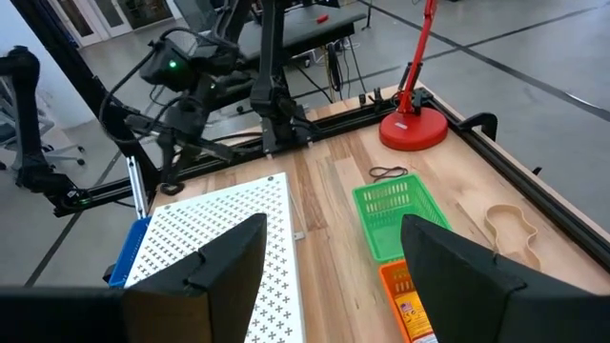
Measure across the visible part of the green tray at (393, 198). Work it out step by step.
Physical span ≈ 12.8 cm
Edge pixels: (364, 229), (435, 202)
Apparent span = √((435 - 364)² + (229 - 202)²) = 76 px
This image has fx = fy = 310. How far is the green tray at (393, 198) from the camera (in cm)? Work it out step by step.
Distance = focal length × physical span / apparent span = 310 × 12.8 / 76 = 52.2 cm
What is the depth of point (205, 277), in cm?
6.1
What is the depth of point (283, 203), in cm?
42.5
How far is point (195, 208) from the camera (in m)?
0.467
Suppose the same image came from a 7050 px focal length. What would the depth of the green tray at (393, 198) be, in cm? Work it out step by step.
Distance = focal length × physical span / apparent span = 7050 × 12.8 / 76 = 1187.4 cm
